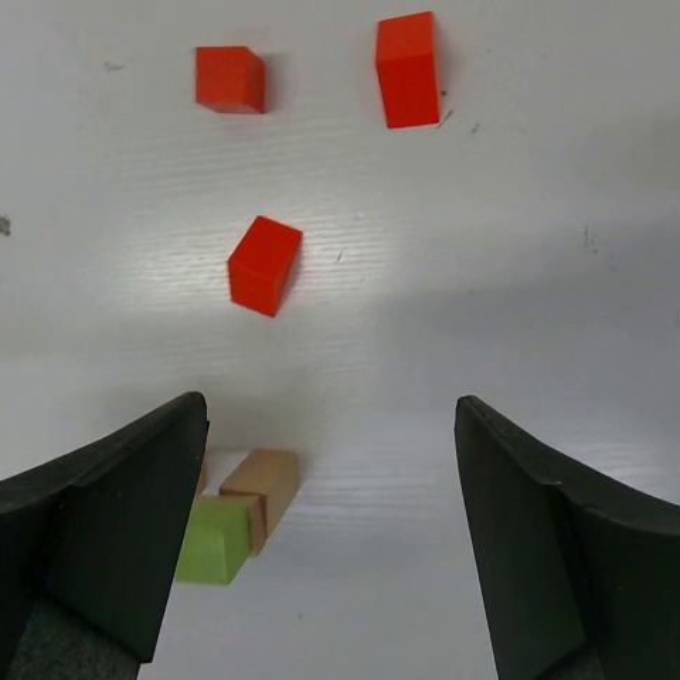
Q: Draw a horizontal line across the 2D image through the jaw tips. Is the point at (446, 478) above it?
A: No
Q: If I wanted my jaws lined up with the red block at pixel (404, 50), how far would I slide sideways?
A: Right by 2.8 cm
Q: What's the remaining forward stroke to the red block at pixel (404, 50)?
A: 16.1 cm
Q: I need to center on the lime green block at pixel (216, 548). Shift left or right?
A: Left
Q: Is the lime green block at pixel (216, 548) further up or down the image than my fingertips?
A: Down
